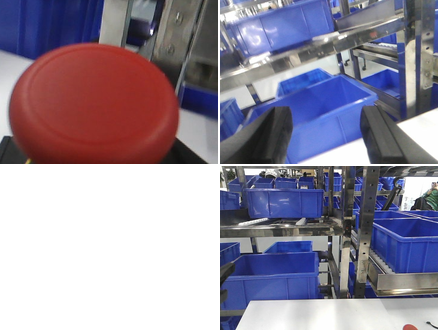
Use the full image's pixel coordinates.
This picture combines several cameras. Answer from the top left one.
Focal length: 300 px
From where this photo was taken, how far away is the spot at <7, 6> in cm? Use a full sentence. Measured from the camera, the spot at <7, 6> is 52.3 cm away.
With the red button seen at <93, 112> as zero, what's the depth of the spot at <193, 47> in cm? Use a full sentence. The spot at <193, 47> is more remote from the camera than the red button seen at <93, 112> by 26.2 cm.
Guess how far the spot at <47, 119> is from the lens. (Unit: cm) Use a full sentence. The distance from the camera to the spot at <47, 119> is 6.9 cm.
